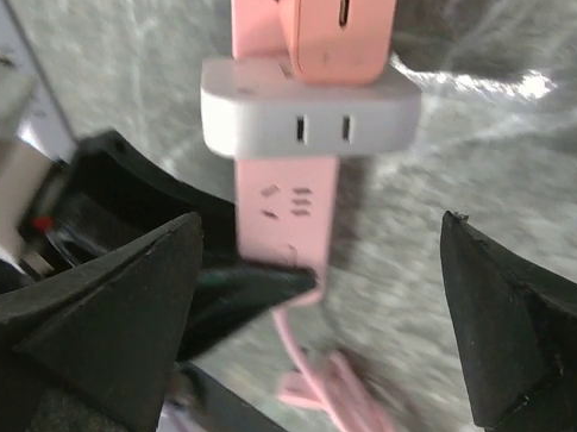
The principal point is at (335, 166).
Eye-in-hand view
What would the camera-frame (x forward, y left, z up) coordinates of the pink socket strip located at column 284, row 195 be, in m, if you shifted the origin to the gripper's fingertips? 0.060, 0.017, 0.005
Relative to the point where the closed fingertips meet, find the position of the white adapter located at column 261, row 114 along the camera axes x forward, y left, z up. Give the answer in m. -0.024, 0.014, 0.032
